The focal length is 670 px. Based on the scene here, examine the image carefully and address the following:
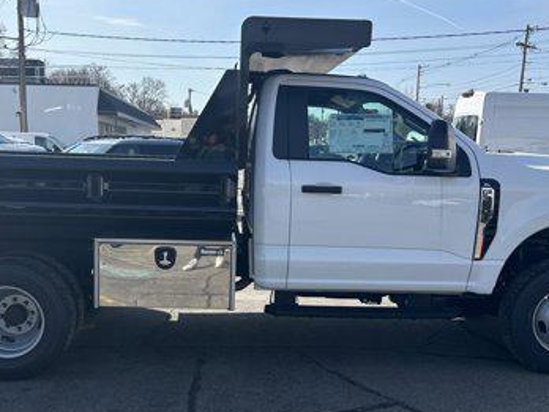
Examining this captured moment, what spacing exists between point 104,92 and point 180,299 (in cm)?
4142

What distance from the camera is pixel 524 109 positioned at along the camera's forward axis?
46.6 ft

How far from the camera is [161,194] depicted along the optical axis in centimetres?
490

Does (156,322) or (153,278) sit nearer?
(153,278)

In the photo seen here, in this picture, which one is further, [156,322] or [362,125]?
[156,322]

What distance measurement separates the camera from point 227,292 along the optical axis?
5023mm

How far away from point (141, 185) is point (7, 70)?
167 feet

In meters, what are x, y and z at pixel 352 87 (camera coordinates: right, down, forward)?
(0.59, -0.90, 5.23)

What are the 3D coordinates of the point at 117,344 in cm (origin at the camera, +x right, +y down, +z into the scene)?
(-143, 126, 592)

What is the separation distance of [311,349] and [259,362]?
62cm

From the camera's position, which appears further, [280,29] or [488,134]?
[488,134]

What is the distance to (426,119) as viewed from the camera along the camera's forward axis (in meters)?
5.20

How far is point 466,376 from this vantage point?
17.5 feet

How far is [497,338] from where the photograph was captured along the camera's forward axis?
6.35m

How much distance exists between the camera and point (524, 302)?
529cm

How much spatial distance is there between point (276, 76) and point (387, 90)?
86 cm

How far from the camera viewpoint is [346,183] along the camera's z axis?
5.07m

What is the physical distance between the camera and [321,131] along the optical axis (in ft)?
17.0

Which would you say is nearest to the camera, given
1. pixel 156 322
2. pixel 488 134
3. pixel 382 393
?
pixel 382 393

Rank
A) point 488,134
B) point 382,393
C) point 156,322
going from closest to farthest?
point 382,393, point 156,322, point 488,134

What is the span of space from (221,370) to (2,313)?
177cm

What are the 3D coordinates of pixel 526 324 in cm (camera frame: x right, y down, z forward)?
(198, 94, 531)

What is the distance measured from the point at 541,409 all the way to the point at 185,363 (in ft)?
8.95
